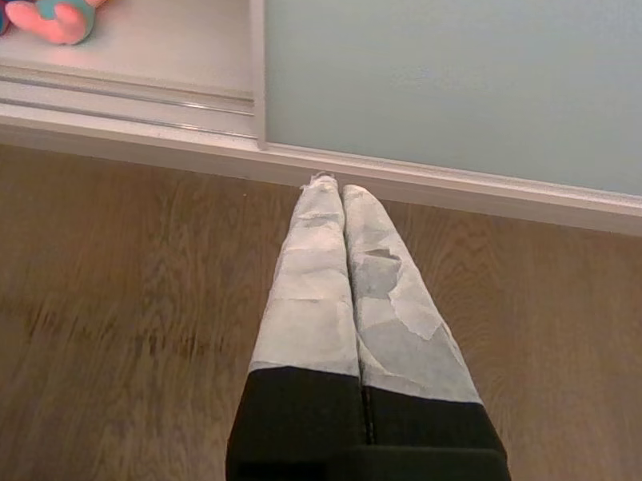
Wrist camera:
* **camera-to-surface at (261, 233) distance:** 0.79 m.
* **larger camera distance the surface at (368, 80) or the surface at (123, 70):** The surface at (123, 70).
* **viewer distance to the surface at (556, 184):** 0.77 m.
* **the surface at (72, 85) depth value:** 0.78 m.
